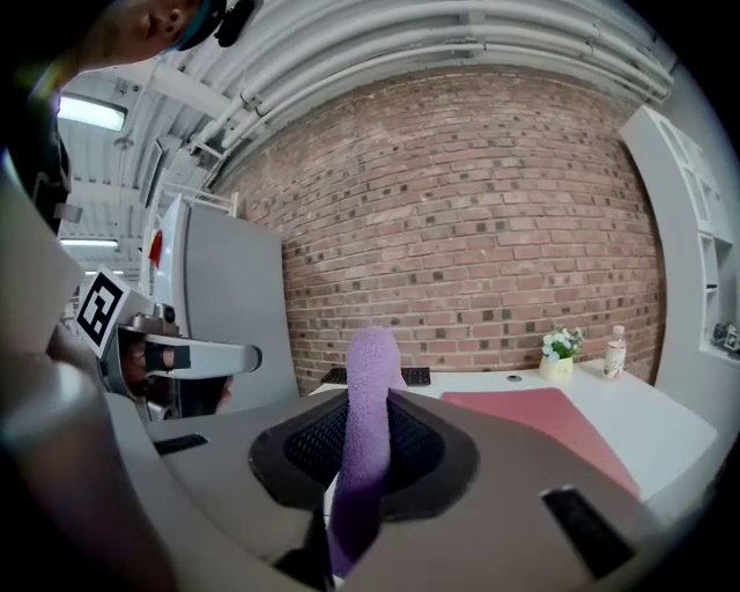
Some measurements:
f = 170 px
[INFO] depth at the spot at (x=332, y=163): 32 inches.
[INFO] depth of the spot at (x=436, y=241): 26 inches.
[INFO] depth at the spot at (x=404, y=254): 28 inches.
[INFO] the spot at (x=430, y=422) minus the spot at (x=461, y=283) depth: -23 inches.
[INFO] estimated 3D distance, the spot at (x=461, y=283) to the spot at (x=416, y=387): 17 inches.
